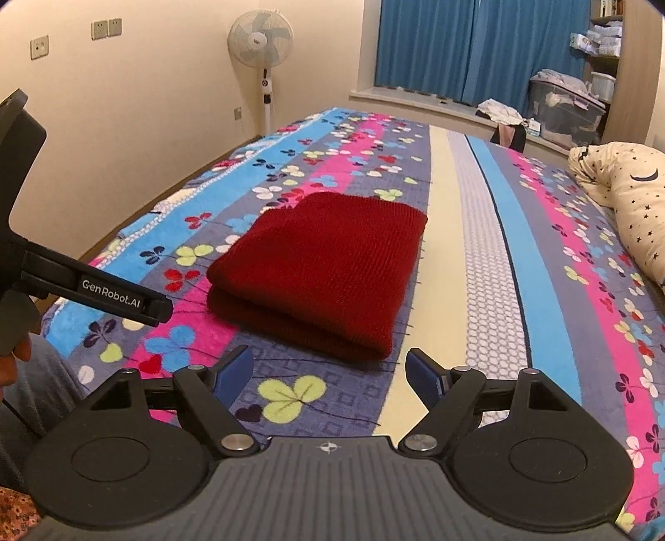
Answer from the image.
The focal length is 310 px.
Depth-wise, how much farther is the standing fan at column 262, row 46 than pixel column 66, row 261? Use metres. around 1.41 metres
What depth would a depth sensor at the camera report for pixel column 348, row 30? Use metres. around 1.58 metres
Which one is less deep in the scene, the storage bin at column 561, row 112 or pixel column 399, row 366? pixel column 399, row 366
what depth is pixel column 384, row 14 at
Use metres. around 1.88 metres
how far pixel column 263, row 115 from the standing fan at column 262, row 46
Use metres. around 0.54 metres
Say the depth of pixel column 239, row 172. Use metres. around 0.78 metres
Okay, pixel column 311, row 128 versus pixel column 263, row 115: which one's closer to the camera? pixel column 311, row 128
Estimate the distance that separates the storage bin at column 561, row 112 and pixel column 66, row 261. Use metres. around 2.48 metres
